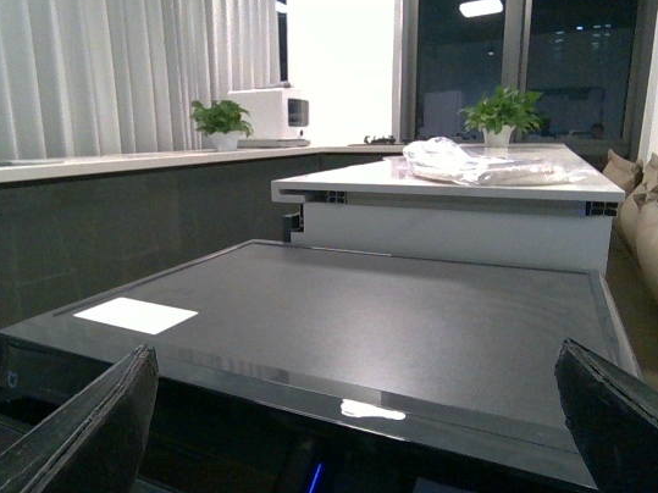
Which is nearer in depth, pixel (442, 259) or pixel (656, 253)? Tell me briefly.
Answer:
Closer: pixel (442, 259)
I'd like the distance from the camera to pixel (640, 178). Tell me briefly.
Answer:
I'd say 161.3 centimetres.
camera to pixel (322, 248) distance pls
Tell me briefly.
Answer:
About 85.0 centimetres from the camera.
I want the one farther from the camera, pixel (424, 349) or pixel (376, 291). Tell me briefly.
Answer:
Pixel (376, 291) lies farther out.
